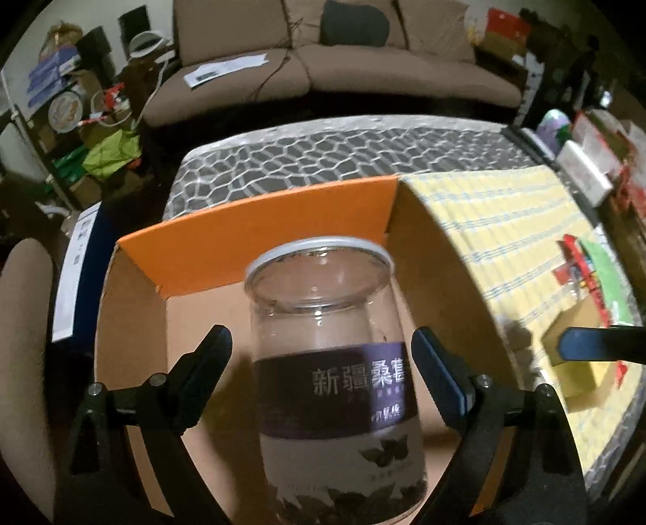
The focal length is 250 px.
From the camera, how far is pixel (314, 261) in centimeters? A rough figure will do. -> 11 cm
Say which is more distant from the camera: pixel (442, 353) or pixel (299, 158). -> Pixel (299, 158)
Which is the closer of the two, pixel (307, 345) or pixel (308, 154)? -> Pixel (307, 345)
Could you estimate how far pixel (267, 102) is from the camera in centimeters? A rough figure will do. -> 71 cm
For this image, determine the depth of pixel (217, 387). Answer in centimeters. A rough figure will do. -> 18 cm
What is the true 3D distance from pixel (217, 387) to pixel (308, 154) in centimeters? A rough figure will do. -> 32 cm
